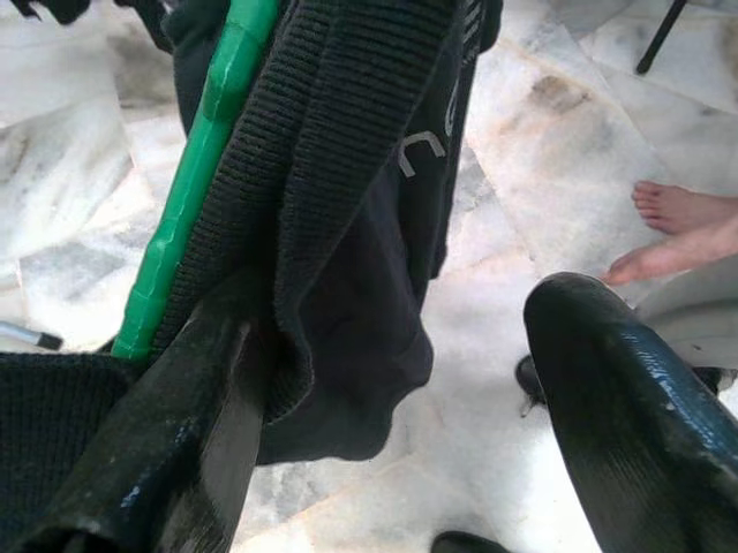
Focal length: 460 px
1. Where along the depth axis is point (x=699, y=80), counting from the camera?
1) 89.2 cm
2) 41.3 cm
1
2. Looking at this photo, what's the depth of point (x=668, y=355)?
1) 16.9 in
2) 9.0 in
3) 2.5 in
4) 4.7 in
3
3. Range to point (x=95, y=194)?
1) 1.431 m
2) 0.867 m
2
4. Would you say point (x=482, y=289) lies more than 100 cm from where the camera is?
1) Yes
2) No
2
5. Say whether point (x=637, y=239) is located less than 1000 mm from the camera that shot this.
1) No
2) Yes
2
